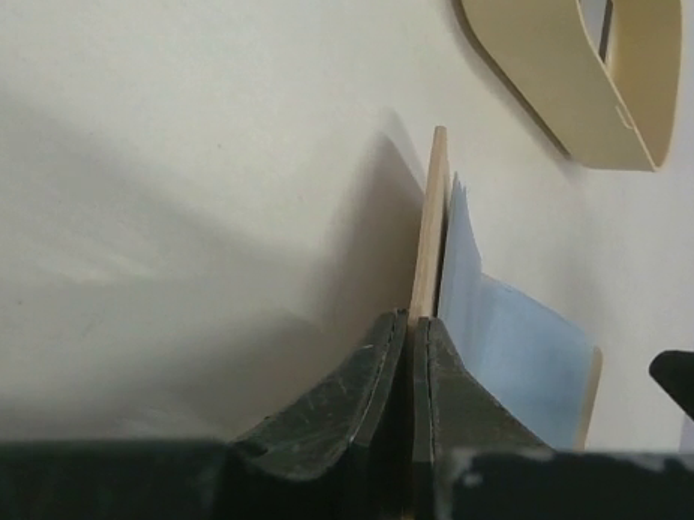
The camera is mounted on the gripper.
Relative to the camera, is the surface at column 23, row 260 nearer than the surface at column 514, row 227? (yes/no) yes
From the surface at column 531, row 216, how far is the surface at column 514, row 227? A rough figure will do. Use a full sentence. Measured point to point, the surface at column 531, row 216 and the surface at column 514, row 227 are 19 millimeters apart.
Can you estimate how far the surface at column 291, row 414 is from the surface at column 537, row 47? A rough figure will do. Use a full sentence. The direct distance between the surface at column 537, row 47 and the surface at column 291, row 414 works out to 169 millimeters.
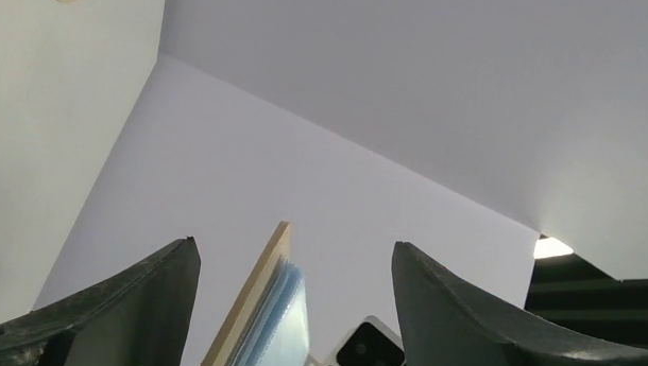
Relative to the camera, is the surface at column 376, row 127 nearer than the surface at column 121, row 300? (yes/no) no
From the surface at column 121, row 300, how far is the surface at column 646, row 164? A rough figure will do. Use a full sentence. Measured point to point, the surface at column 121, row 300 and the surface at column 646, row 164 are 854 millimeters apart.
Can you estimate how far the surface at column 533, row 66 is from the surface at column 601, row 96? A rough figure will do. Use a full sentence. The direct distance between the surface at column 601, row 96 and the surface at column 533, row 66 works out to 106 millimeters.
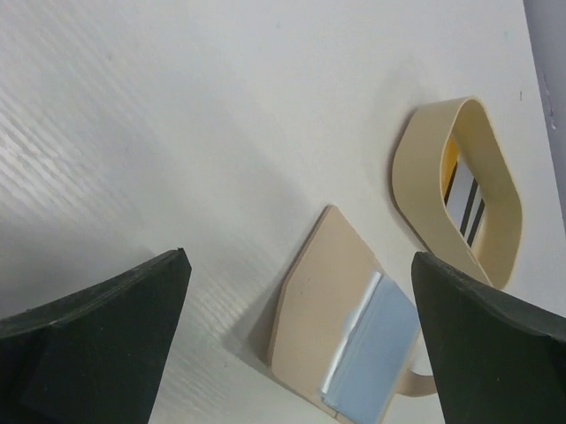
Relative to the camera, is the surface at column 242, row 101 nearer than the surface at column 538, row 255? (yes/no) yes
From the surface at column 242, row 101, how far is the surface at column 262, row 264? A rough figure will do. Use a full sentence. Measured point to point, the surface at column 242, row 101 and the surface at column 262, row 264 are 85 millimeters apart.
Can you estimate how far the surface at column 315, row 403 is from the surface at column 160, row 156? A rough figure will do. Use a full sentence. The direct distance between the surface at column 160, row 156 and the surface at column 315, row 403 works out to 173 millimeters.
